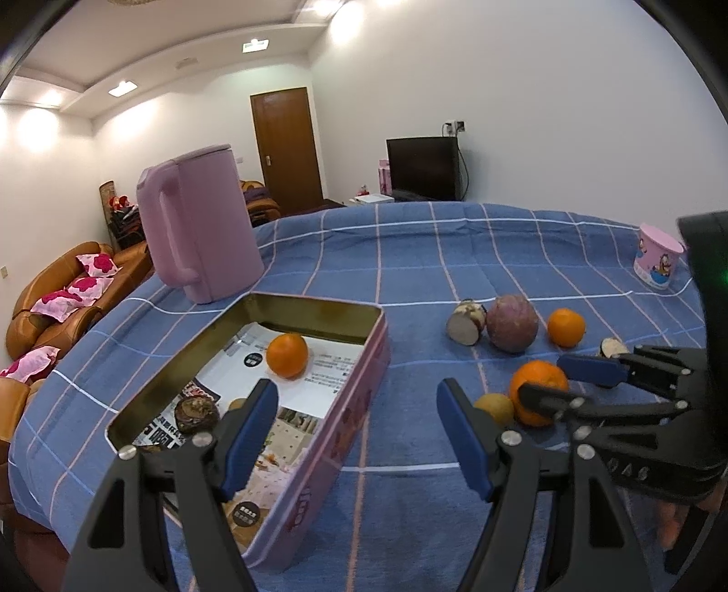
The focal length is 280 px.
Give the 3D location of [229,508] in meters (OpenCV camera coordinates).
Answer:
(-0.079, 0.123, 0.128)

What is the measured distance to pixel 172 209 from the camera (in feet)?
0.936

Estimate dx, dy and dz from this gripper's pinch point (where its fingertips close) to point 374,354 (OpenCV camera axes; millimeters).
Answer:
(13, -5, 59)

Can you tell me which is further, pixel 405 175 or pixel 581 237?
pixel 405 175

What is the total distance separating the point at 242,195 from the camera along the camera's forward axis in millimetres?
363

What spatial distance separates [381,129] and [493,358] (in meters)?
2.624

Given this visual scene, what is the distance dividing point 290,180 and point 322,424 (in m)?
4.462

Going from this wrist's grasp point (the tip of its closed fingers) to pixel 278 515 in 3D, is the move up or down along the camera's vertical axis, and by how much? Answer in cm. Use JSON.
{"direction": "down", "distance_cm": 5.6}

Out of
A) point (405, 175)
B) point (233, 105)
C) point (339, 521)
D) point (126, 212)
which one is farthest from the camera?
point (233, 105)

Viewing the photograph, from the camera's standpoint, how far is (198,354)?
0.217m

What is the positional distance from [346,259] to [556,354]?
30.4cm

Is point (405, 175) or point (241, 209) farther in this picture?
point (405, 175)

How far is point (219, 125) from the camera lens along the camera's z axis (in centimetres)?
304.1

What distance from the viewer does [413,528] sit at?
115 millimetres

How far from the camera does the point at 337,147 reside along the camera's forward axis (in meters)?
3.273

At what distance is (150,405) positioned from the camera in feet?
0.554

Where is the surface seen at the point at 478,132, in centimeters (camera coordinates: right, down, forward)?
(71.4, -104.1, 125.7)

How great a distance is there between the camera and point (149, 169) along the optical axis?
0.225m

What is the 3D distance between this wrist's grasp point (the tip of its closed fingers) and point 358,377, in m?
0.039

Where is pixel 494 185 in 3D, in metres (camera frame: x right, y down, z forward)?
(0.796, -0.725, 1.337)

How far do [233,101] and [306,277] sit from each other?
433.3cm

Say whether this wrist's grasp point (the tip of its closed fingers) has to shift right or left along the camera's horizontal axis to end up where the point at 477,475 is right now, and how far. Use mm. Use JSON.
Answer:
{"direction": "right", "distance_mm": 36}

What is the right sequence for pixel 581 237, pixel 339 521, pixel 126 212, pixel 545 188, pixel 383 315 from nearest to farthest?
pixel 339 521
pixel 383 315
pixel 581 237
pixel 545 188
pixel 126 212

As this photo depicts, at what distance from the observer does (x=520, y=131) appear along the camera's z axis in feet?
3.291

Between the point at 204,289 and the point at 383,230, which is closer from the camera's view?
the point at 204,289

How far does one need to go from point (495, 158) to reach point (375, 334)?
156.4 centimetres

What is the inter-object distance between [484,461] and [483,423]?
16mm
